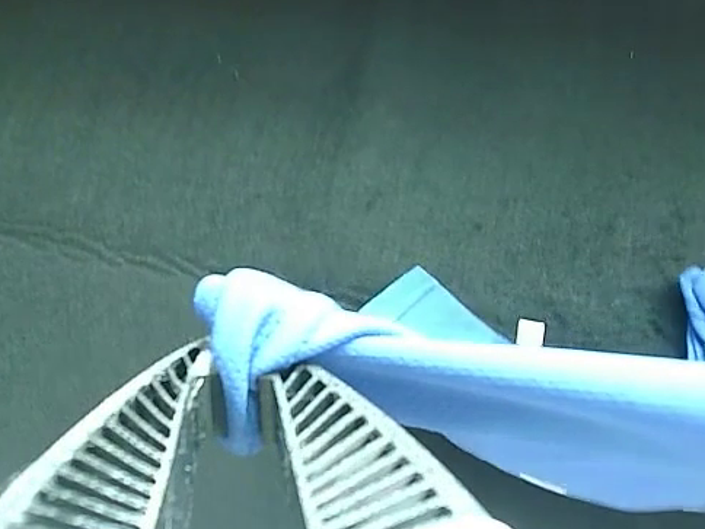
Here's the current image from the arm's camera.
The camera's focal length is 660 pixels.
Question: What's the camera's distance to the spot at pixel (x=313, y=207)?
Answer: 388 mm

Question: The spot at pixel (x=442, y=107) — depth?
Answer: 411 mm

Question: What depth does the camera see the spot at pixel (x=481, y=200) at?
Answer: 384 mm

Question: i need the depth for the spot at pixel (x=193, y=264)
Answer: 377 mm

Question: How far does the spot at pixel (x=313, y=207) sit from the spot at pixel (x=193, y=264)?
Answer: 78 mm

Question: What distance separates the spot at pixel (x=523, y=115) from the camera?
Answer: 404 mm

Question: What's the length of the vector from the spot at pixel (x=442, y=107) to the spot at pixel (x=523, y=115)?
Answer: 48 mm

